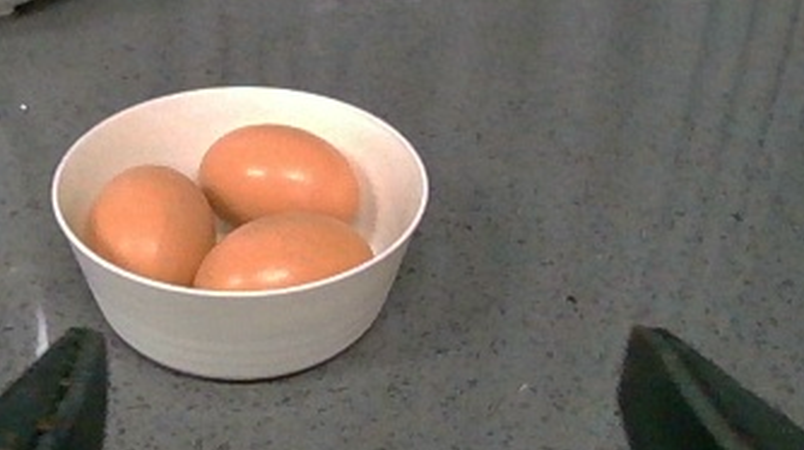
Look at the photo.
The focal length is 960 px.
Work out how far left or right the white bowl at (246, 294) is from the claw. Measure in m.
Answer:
left 0.014
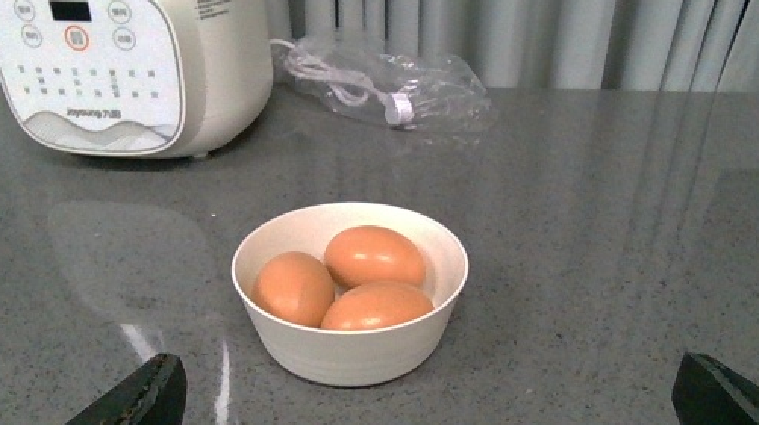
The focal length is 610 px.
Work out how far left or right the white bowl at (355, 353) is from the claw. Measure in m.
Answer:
left 0.015
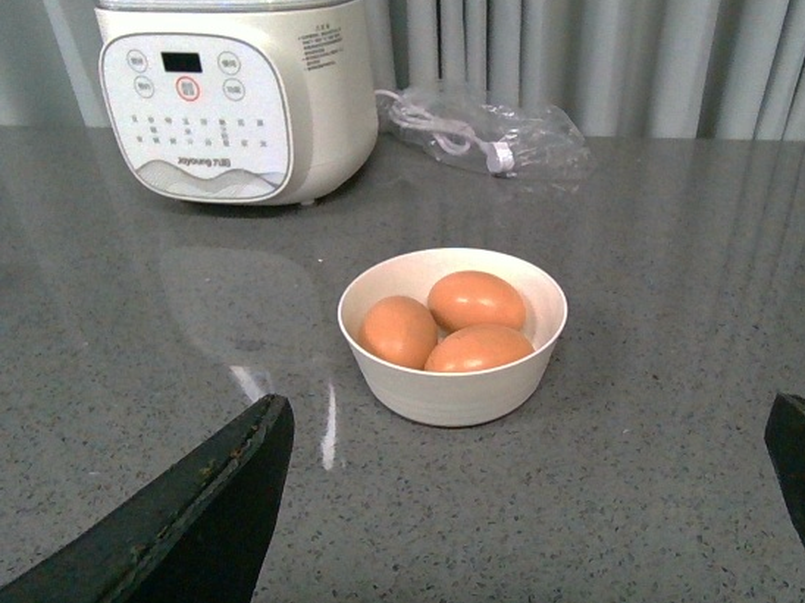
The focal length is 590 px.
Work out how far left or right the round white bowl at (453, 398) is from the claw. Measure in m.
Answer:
left 0.017
